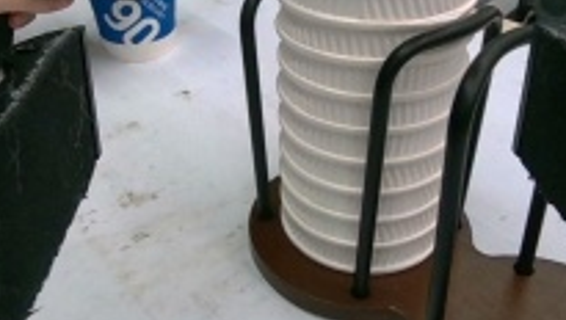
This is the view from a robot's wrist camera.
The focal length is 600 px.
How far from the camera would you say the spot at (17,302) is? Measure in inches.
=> 3.1 in
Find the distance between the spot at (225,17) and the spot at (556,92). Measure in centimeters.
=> 46.0 cm
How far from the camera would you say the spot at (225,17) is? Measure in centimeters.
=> 53.5 cm
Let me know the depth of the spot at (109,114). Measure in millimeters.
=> 403 mm
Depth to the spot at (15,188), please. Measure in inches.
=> 3.1 in
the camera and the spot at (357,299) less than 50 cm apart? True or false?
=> true
